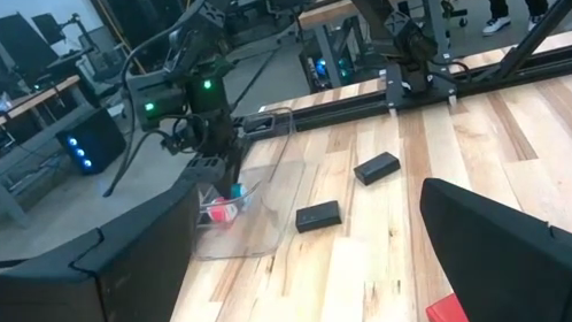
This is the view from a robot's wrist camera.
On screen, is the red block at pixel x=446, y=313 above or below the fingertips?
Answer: In the picture, the red block at pixel x=446, y=313 is below the fingertips.
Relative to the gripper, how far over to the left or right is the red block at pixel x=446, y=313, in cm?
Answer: Around 13.8 centimetres to the right.
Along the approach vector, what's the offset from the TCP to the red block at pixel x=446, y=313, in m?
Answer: 0.160 metres ahead.
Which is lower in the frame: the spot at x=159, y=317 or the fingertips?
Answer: In the frame, the spot at x=159, y=317 appears lower than the fingertips.
